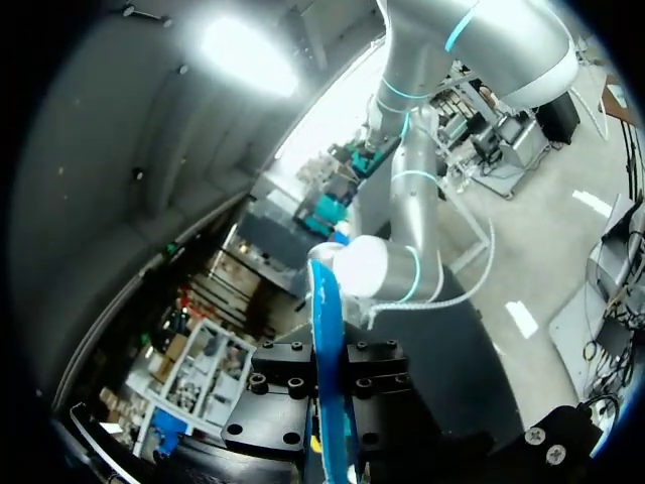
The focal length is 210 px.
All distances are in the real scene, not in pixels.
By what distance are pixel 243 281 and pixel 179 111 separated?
3243 millimetres

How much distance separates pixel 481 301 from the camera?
41.94 inches

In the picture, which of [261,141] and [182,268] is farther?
[261,141]

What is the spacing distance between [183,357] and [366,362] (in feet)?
8.28

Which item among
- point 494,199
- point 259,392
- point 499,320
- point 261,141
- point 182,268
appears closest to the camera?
point 259,392

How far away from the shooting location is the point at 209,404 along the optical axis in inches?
59.13

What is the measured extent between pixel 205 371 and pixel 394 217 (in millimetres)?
2508

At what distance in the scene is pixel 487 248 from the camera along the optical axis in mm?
1237

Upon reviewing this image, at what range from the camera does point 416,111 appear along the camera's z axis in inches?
14.73

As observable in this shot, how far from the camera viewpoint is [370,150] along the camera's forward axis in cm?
121.9

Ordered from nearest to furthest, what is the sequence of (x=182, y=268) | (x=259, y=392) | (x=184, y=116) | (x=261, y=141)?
(x=259, y=392), (x=184, y=116), (x=182, y=268), (x=261, y=141)

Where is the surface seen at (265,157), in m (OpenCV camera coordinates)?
(-1.569, -2.243, 4.824)

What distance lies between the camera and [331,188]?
541.1 cm

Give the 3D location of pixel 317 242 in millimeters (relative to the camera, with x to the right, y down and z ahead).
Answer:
(-96, -48, 1942)

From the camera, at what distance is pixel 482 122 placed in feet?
4.63

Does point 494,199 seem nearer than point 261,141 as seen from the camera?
Yes

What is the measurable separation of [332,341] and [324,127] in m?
5.27

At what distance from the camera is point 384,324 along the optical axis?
0.69 meters

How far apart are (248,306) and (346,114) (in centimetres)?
452.6

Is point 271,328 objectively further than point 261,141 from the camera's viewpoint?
No

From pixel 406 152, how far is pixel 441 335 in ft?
1.48

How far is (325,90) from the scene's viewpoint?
3629mm

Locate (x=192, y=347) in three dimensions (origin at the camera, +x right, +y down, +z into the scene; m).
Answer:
(-1.599, 1.174, 1.943)
